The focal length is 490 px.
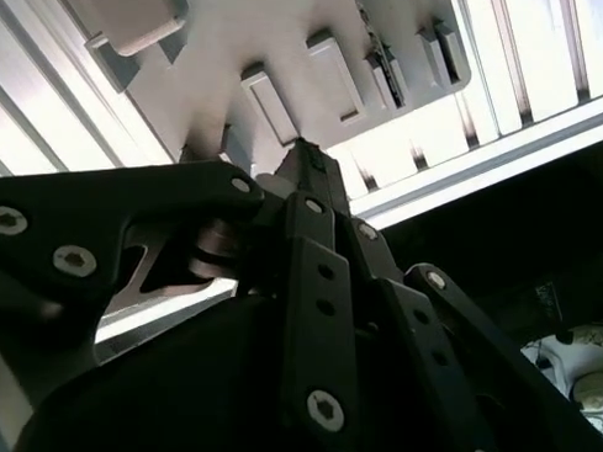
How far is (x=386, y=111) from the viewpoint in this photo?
335mm

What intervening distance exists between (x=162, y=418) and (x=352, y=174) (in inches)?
12.56

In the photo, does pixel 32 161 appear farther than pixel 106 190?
Yes

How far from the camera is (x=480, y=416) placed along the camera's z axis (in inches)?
3.15

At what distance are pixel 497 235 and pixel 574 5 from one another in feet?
3.377

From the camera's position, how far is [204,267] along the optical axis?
113mm

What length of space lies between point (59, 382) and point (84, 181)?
0.125ft

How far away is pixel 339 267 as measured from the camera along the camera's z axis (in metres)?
0.101

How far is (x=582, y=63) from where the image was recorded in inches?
13.08

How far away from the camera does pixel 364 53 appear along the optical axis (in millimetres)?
310

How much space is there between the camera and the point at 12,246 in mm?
71

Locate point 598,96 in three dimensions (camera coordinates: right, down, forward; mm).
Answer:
(208, -91, 346)

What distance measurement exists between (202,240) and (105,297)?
0.037 meters

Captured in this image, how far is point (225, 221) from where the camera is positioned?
0.110m

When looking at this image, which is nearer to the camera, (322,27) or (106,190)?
(106,190)

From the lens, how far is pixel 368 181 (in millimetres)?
377

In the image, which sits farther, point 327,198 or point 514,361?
point 327,198

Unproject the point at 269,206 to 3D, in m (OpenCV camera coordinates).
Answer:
(-0.008, -0.005, 0.124)

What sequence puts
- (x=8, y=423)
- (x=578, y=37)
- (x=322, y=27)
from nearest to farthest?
(x=8, y=423) < (x=322, y=27) < (x=578, y=37)

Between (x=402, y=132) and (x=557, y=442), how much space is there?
0.938 feet

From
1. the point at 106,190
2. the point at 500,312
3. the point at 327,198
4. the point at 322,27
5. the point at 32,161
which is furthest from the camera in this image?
the point at 500,312

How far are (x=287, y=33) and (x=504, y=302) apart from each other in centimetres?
102.0

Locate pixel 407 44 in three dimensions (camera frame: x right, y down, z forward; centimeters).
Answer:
(6.7, -11.6, 31.0)
